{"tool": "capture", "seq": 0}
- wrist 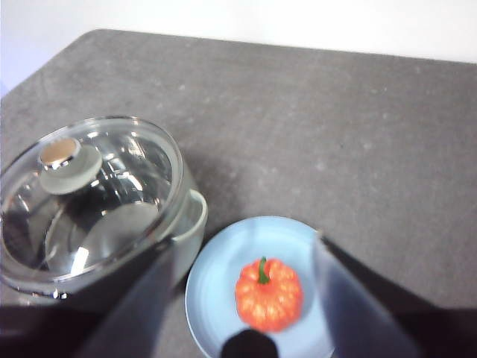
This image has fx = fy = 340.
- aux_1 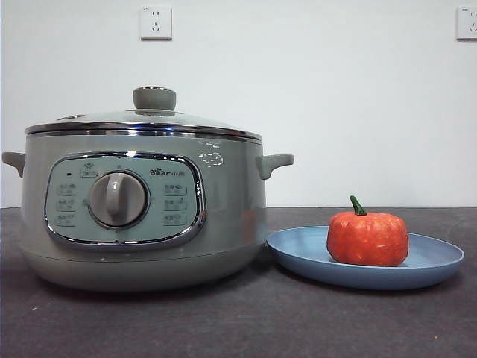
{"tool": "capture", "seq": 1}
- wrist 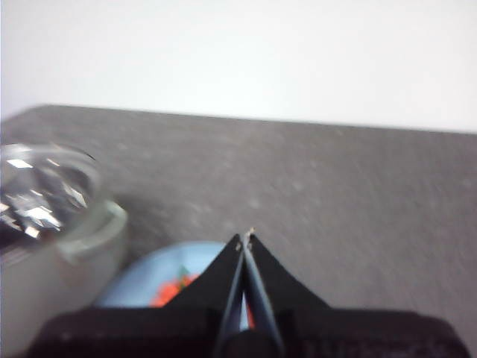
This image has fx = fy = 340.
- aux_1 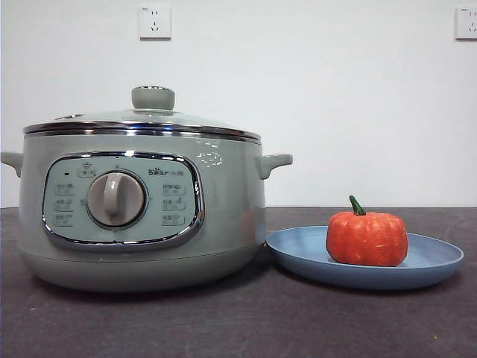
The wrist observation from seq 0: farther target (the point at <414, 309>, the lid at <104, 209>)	the lid at <104, 209>
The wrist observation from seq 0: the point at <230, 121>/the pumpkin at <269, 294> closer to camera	the pumpkin at <269, 294>
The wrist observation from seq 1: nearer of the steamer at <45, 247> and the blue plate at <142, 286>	the steamer
